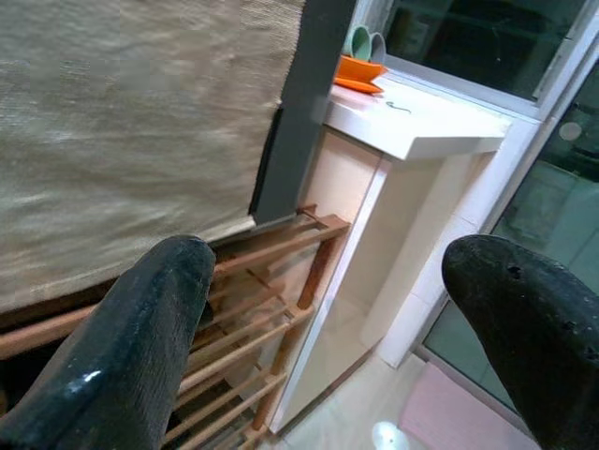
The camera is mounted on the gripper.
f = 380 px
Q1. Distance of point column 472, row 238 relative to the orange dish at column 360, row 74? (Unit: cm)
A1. 80.9 cm

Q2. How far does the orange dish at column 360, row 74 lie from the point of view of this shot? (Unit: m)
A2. 0.826 m

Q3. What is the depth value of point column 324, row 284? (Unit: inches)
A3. 26.3 in

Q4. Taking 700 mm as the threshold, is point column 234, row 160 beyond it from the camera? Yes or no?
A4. no

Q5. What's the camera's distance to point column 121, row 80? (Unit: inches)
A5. 9.6 in

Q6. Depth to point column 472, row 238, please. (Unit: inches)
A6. 3.6 in

